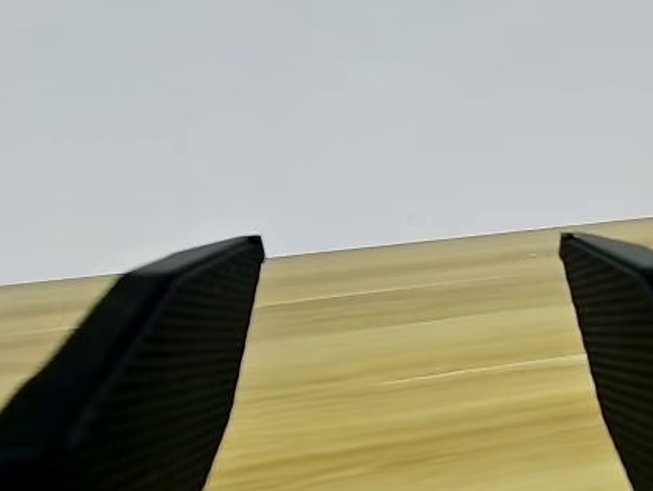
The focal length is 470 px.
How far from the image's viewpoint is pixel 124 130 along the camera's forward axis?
672 mm

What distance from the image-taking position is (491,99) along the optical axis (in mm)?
660

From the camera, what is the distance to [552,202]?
2.303 ft

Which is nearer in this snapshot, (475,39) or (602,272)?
(602,272)

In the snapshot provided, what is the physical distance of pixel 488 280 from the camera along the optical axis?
23.46 inches

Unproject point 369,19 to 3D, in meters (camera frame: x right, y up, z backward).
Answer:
(0.059, 0.310, -0.636)

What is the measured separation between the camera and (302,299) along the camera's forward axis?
1.949 ft

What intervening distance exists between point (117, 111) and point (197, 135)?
0.349 feet

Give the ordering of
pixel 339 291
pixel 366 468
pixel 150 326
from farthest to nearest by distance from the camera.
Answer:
pixel 339 291 → pixel 366 468 → pixel 150 326

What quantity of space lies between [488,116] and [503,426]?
0.486 m

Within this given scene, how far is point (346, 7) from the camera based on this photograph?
63.1 cm

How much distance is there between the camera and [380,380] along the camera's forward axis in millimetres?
376

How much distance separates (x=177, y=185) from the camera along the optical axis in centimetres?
68.8

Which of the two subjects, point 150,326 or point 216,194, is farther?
point 216,194

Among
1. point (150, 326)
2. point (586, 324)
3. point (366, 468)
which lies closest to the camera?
point (150, 326)

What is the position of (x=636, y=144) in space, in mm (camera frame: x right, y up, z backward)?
(473, 154, -678)

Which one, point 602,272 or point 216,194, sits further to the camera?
point 216,194

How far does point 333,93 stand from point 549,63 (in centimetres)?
31.5

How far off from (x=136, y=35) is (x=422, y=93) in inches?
15.31

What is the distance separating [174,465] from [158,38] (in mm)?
675

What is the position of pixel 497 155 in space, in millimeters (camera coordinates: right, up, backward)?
(256, 134, -681)

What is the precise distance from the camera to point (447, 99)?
66.0 cm

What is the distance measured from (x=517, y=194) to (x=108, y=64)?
0.602 m
